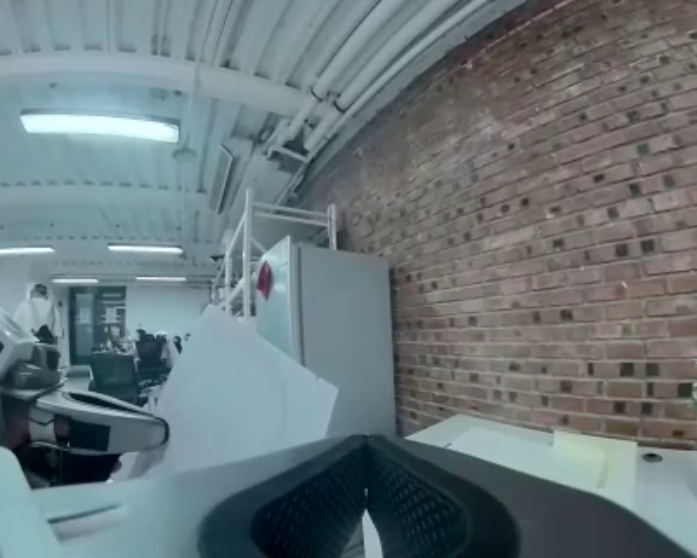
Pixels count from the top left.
the point at (203, 369) depth (from camera): 0.221 m
proximity winner the point at (255, 307) vs the point at (531, 231): the point at (531, 231)
depth at the point at (583, 241): 0.640 m
